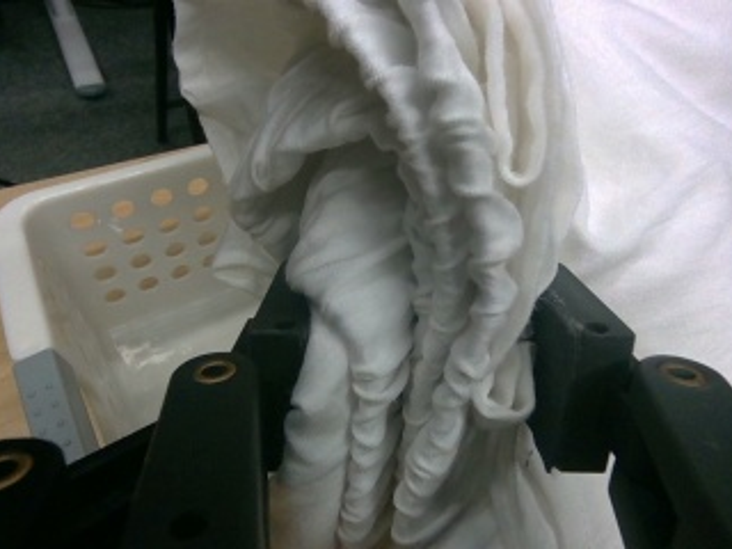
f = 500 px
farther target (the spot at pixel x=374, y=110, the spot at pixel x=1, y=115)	the spot at pixel x=1, y=115
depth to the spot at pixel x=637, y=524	6.6 centimeters
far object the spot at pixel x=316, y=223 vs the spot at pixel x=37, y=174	the spot at pixel x=37, y=174
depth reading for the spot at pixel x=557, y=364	7.7 centimeters
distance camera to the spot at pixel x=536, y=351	8.3 centimeters
